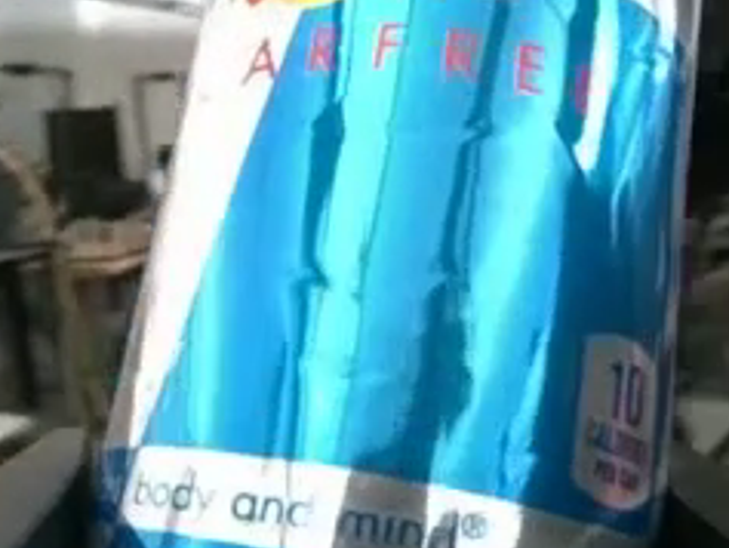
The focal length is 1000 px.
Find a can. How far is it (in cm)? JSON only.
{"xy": [382, 463], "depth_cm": 8.1}
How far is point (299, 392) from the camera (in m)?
0.084
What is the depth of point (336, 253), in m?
0.087
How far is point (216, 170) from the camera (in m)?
0.094
